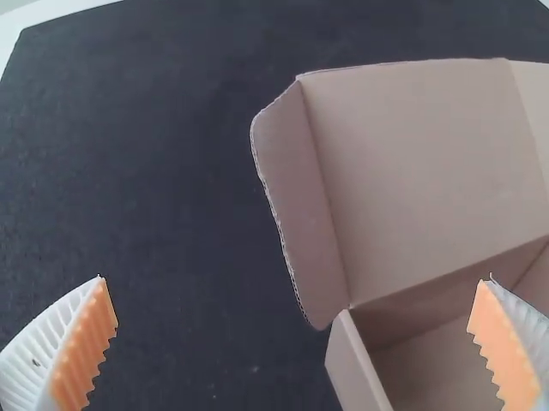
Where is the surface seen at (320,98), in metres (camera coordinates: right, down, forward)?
(0.013, -0.063, 0.253)

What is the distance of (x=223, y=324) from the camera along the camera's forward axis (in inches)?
13.23

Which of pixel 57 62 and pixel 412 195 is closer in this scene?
pixel 412 195

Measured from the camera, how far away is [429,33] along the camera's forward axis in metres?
0.618

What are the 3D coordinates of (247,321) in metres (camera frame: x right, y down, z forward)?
(-0.035, 0.079, 0.339)

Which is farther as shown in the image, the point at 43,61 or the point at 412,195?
the point at 43,61

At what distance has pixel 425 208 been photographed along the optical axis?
26.5 cm

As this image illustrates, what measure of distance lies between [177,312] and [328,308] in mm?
175

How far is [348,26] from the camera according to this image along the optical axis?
61.2 centimetres

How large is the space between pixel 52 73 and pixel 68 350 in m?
0.564

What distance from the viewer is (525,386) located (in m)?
0.086

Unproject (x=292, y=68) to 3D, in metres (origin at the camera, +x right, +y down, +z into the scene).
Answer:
(-0.003, -0.171, 0.536)

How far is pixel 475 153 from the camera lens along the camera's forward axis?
0.278m

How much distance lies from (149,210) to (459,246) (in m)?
0.261

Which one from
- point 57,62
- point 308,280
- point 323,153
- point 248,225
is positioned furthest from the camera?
point 57,62

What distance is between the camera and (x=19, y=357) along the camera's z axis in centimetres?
8.6

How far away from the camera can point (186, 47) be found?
0.562 m

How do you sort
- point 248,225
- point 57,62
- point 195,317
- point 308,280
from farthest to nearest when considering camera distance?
point 57,62, point 248,225, point 195,317, point 308,280

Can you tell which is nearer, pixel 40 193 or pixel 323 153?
pixel 323 153

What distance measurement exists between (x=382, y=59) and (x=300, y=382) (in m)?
0.412

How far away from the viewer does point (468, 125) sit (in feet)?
0.914

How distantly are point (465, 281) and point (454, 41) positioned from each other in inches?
17.86

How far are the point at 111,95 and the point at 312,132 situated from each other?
13.56 inches
